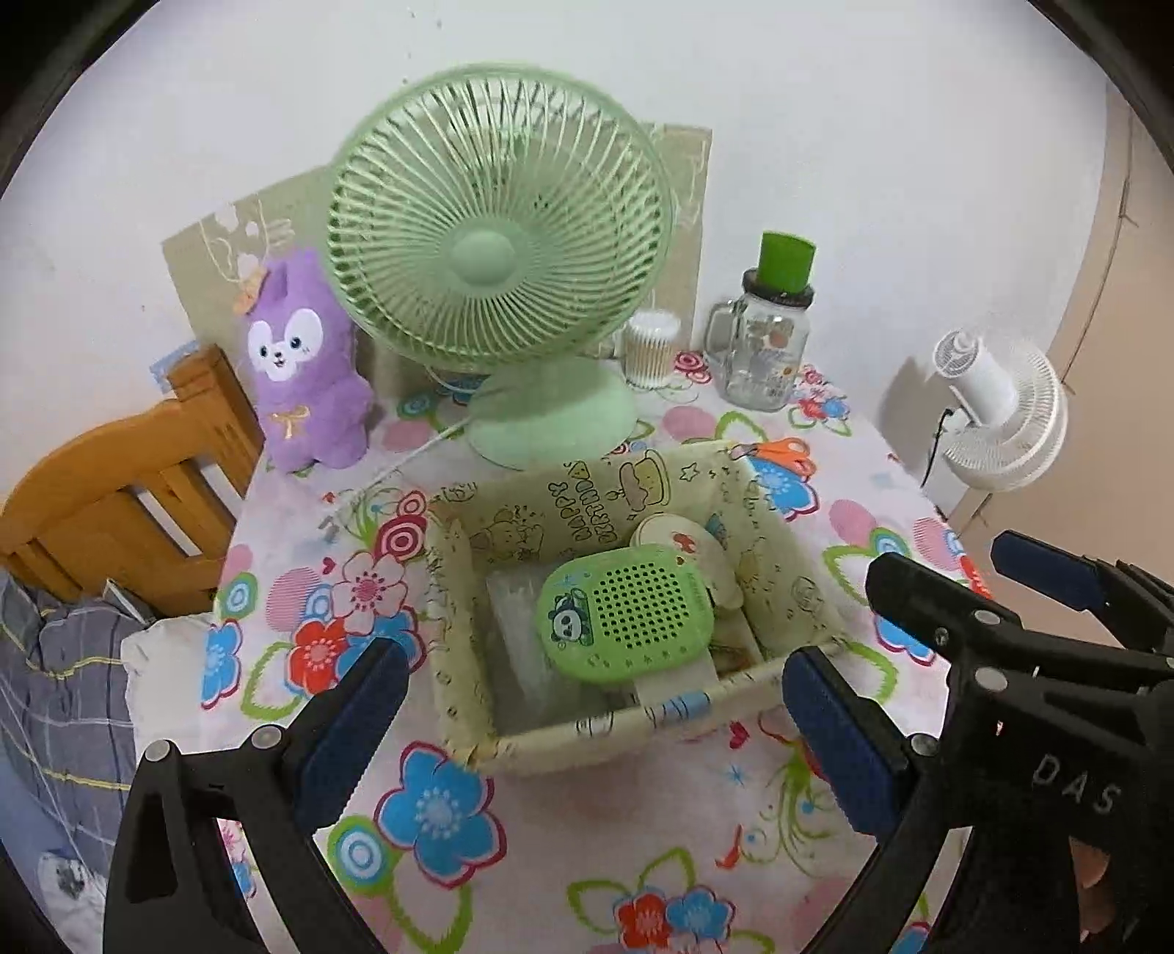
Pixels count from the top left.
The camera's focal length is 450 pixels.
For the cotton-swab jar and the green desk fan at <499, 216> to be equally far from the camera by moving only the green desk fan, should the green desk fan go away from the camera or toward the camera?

Away from the camera

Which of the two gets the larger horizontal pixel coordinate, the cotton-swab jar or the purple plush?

The cotton-swab jar

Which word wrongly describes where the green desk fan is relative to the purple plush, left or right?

Left

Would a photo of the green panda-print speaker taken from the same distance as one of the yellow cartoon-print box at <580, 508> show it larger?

No

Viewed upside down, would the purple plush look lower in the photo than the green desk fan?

No

